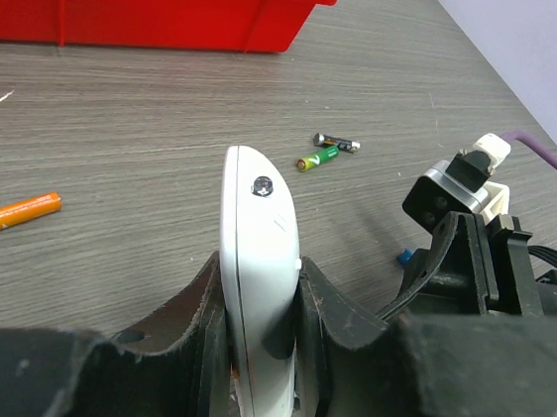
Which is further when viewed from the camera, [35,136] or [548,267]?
[548,267]

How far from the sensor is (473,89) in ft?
1.80

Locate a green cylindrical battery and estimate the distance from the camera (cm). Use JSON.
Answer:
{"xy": [321, 157], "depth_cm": 30.9}

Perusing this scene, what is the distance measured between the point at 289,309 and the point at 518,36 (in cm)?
71.2

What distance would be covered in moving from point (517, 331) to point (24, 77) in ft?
0.94

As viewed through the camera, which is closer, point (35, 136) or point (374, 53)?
point (35, 136)

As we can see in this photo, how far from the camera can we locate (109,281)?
19.6cm

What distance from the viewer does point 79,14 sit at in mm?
246

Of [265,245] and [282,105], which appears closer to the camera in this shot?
[265,245]

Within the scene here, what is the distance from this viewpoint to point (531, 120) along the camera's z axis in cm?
58.7

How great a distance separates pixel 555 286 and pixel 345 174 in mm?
169

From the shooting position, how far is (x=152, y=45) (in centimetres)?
29.7

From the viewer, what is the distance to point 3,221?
7.19 inches

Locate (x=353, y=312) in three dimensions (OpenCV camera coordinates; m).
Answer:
(0.018, 0.024, 0.091)

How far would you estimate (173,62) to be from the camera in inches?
12.07

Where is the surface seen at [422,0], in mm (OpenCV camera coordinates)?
(243, -351, 663)

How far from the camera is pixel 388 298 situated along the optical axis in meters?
0.27
